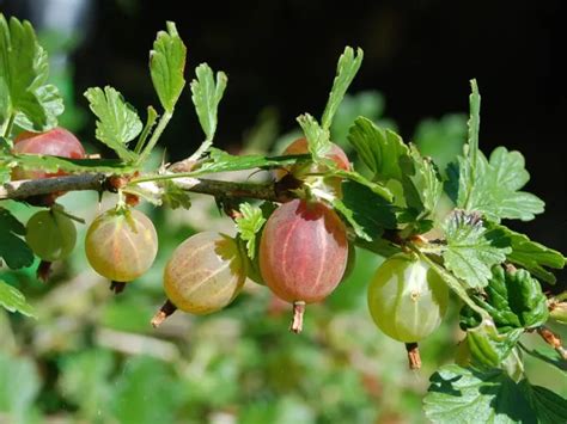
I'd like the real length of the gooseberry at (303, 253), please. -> 2.5 cm
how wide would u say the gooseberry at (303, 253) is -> 1.7 cm
